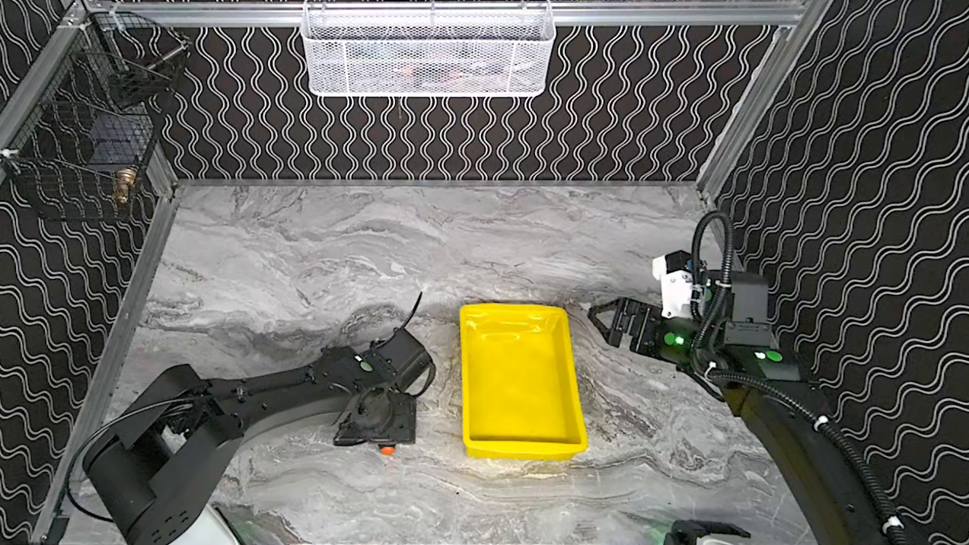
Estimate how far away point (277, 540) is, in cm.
79.9
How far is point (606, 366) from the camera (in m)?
0.96
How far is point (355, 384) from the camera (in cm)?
61.8
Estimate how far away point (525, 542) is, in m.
0.80
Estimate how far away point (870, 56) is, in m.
0.83
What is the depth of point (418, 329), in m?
1.01
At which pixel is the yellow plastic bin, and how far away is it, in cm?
(524, 396), 90.5 cm
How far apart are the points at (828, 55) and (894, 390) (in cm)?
52.7
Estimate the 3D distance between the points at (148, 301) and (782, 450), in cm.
97.9
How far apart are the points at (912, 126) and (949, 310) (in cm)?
24.2
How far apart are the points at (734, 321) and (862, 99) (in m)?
0.48
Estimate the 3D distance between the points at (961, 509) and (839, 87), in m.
0.60
